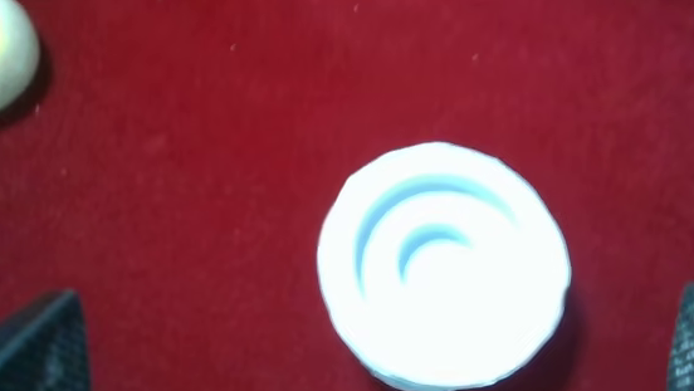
I'm about to grab the white dish. How wide is it in centimetres? Roughly is fine. Digits only.
10
